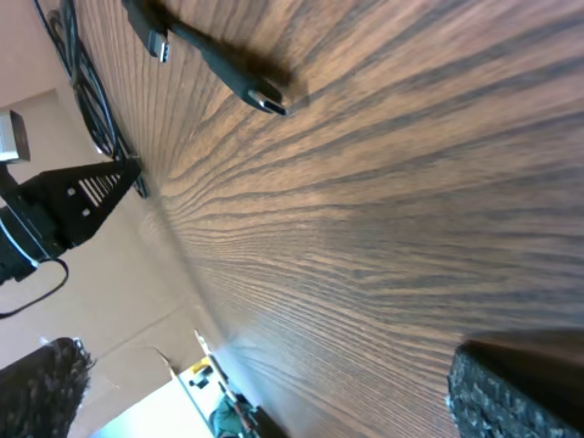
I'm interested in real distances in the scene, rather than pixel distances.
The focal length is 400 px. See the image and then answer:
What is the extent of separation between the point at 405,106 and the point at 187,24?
94 mm

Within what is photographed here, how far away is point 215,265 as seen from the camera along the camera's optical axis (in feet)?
0.994

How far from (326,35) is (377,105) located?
0.060 feet

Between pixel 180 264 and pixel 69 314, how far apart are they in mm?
599

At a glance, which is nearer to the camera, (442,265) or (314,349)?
(442,265)

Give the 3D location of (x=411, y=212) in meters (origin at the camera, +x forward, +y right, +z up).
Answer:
(0.089, 0.026, 0.001)

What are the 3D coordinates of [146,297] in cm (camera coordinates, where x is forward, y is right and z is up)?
(98.4, -36.8, -19.9)

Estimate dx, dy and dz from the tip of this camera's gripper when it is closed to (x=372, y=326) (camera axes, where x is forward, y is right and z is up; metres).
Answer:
(0.037, 0.031, -0.001)

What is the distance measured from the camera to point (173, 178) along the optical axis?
27.9 cm

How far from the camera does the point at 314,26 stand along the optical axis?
84 millimetres

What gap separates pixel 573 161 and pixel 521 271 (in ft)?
0.080

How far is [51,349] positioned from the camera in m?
0.080

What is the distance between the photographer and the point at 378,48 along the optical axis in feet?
0.240

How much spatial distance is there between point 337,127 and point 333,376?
0.141 m

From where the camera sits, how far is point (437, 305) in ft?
0.322

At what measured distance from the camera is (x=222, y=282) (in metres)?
0.318

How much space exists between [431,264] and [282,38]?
6.4 cm

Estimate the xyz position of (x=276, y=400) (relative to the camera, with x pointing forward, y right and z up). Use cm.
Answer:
(38.4, -1.5, -17.7)

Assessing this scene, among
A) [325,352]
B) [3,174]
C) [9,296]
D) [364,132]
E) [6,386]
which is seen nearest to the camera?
[6,386]

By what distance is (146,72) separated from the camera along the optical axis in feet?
0.670

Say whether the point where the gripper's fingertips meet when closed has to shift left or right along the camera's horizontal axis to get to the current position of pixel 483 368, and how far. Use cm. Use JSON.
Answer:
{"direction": "right", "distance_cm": 4.5}

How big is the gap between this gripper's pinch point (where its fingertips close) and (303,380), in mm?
168

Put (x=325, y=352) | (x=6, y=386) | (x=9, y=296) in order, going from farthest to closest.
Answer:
(x=9, y=296)
(x=325, y=352)
(x=6, y=386)

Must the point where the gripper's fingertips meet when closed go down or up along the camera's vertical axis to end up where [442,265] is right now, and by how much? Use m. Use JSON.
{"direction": "up", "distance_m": 0.024}

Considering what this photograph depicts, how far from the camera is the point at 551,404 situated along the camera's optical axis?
6.8 cm

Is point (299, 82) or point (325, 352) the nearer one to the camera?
point (299, 82)

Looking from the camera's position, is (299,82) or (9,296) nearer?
(299,82)
